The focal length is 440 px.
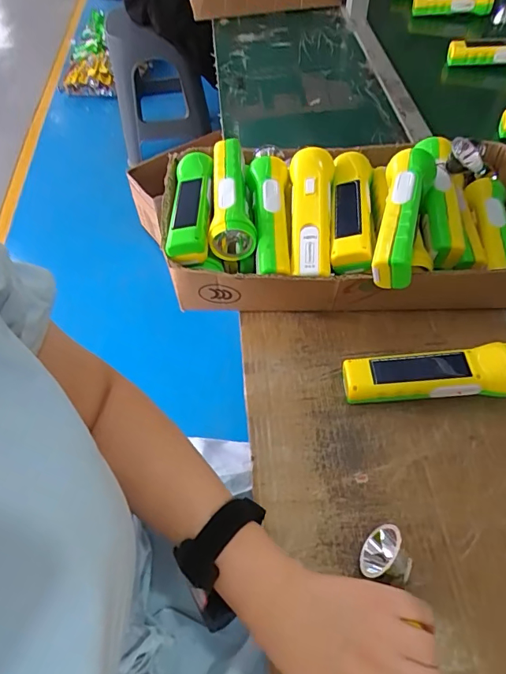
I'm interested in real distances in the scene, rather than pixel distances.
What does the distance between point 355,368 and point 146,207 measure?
3.866 feet

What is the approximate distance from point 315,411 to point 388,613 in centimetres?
19.2

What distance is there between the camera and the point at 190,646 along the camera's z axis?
1.369 feet

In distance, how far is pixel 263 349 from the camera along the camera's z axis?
48.6 cm

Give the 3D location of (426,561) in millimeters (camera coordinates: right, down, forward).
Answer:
(144, 186, 365)

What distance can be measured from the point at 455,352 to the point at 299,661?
0.303m

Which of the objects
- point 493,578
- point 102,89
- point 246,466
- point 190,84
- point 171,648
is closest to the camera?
point 493,578

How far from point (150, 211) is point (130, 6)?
70.6 centimetres

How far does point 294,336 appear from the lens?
19.44 inches

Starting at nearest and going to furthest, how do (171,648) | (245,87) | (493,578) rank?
(493,578) → (171,648) → (245,87)

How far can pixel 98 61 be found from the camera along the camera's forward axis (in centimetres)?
201.2

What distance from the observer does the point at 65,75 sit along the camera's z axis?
202.7 cm

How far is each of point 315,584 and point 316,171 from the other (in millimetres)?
403

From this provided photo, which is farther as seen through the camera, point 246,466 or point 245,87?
point 245,87

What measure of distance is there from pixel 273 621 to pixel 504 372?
0.978ft

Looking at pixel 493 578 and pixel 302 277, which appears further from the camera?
pixel 302 277

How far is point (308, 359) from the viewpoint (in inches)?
18.74

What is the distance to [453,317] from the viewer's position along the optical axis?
1.659 ft

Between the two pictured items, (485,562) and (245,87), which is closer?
(485,562)

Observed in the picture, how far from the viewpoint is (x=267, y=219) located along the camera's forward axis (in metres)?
0.485

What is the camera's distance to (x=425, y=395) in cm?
43.0

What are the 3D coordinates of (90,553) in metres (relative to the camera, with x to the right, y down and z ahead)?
(-0.074, 0.098, 0.200)

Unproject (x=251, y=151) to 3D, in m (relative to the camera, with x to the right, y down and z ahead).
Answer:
(-0.002, -0.238, 0.565)
